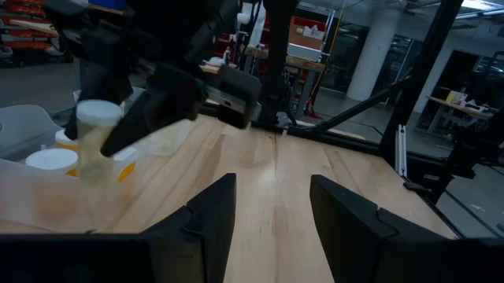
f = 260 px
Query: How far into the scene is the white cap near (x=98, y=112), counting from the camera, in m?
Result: Approximately 0.175 m.
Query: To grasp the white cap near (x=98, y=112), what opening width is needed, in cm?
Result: I'd estimate 2.9 cm.
